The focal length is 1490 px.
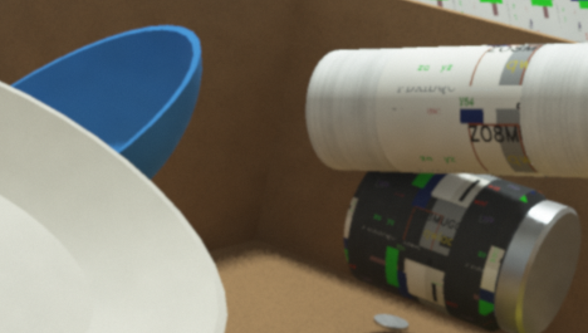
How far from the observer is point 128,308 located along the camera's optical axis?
0.437m

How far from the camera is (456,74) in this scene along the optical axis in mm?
681

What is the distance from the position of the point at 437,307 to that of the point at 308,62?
8.21 inches

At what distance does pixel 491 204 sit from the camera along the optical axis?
0.721m

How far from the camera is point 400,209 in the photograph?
28.93 inches

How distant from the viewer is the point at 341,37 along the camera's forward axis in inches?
34.51

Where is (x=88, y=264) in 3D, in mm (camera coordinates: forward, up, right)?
(453, -30, -63)

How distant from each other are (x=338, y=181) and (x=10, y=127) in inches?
16.94

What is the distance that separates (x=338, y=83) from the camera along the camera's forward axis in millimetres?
717

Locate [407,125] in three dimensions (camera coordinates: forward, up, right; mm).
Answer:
(693, 19, 53)

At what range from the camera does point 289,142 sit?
90.4cm

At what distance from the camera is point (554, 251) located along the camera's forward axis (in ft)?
2.379

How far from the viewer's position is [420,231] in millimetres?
728

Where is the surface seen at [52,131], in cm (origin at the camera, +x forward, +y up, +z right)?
(48.0, 1.1, -7.8)
